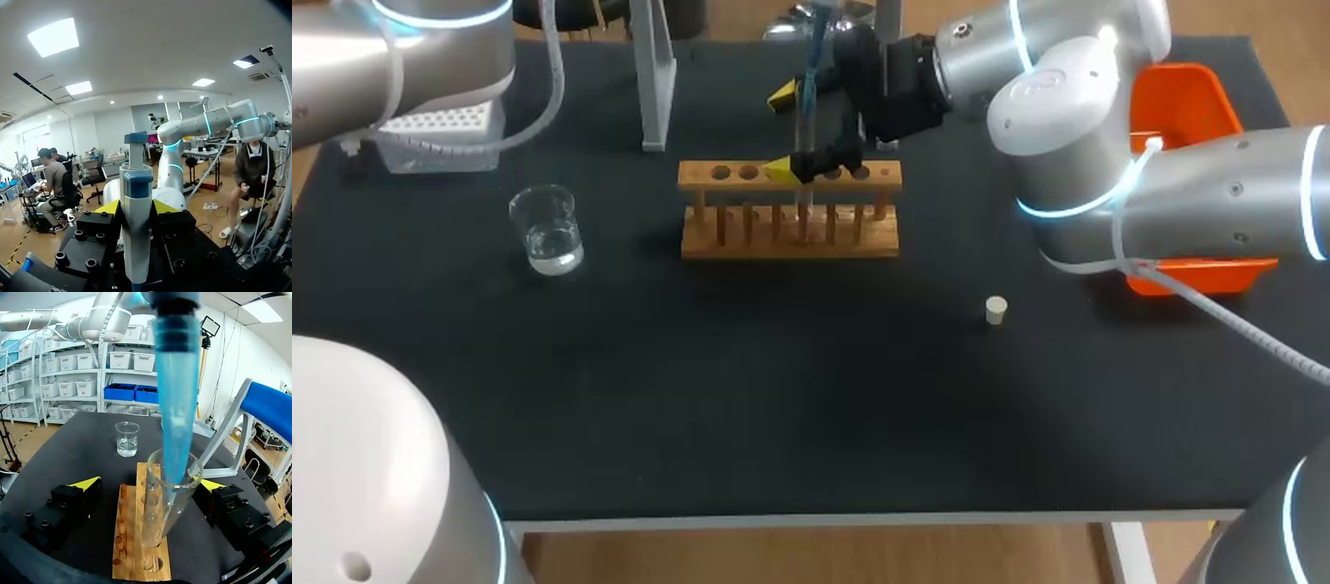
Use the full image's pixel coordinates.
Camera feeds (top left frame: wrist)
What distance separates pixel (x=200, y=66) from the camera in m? 2.51
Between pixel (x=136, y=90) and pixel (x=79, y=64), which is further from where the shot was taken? pixel (x=136, y=90)
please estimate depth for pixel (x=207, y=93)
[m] 4.90
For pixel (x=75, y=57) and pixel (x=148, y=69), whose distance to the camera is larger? pixel (x=148, y=69)
